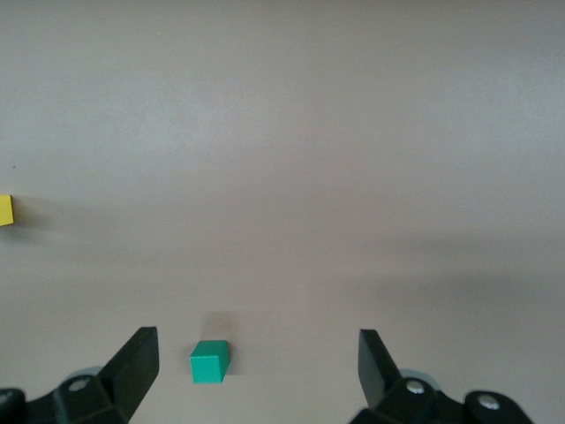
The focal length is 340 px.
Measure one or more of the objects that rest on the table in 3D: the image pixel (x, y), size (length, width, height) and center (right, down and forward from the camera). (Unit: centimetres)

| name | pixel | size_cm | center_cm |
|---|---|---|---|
| teal cube | [209, 360] | [5.5, 5.3, 5.2] | [-11.7, 24.5, 56.7] |

